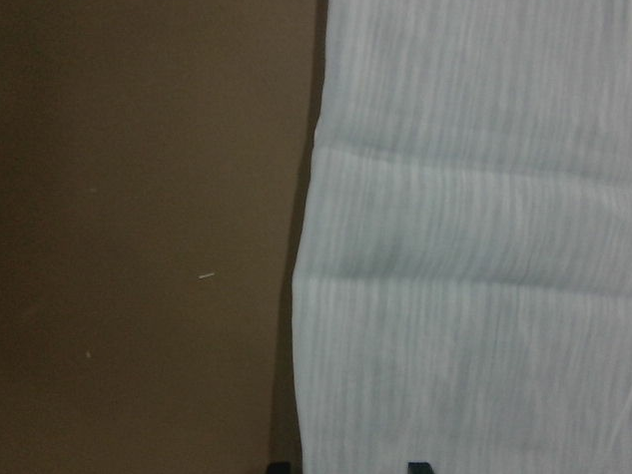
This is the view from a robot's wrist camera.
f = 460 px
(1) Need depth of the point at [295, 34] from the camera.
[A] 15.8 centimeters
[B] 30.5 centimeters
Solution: A
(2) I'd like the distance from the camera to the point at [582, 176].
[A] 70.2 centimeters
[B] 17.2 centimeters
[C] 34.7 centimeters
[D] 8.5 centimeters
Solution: B
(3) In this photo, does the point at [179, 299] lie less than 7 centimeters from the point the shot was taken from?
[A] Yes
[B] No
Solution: B
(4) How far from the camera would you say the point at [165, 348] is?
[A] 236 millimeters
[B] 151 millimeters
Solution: B
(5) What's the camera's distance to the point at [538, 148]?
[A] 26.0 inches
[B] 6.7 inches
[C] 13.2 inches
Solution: B
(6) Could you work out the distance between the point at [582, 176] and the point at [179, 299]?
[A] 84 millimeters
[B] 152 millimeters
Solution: B
